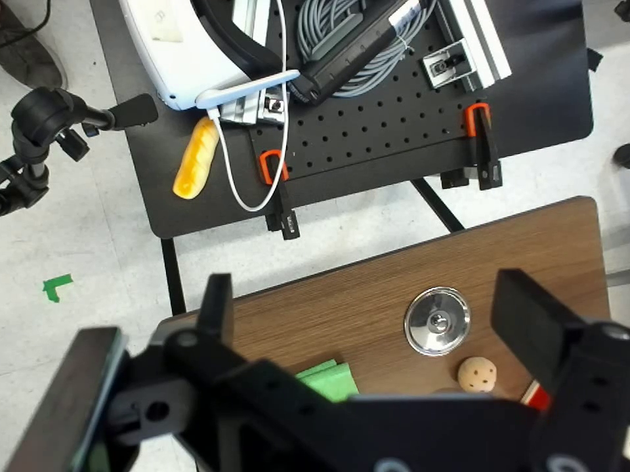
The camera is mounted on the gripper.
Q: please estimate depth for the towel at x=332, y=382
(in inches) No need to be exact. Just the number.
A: 25
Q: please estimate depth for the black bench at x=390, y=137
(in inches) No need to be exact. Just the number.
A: 24
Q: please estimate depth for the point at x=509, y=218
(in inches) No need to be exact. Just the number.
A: 27
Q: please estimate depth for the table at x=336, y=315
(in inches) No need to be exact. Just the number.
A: 25
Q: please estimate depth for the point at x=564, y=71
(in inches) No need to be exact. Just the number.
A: 26
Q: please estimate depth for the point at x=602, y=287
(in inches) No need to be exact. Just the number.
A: 29
